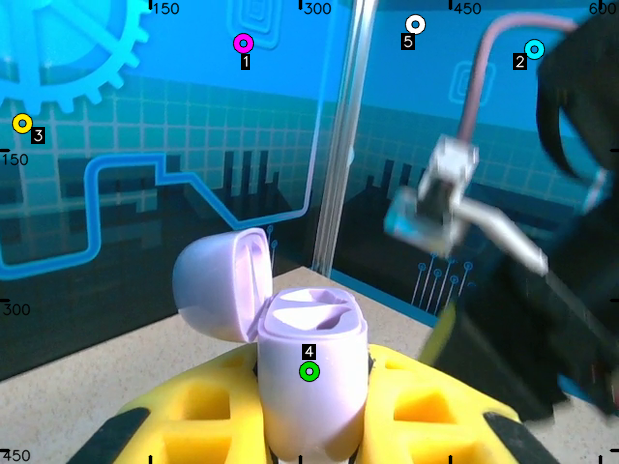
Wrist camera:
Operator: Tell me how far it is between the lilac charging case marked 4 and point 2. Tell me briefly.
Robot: ~0.762 metres
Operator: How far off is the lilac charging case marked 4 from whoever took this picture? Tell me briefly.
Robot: Looks like 0.060 metres.
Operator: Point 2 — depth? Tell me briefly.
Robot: Roughly 0.631 metres.
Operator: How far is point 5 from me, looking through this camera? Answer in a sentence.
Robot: Point 5 sits about 0.748 metres away.
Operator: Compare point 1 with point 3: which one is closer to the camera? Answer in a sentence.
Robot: Point 3 is nearer.
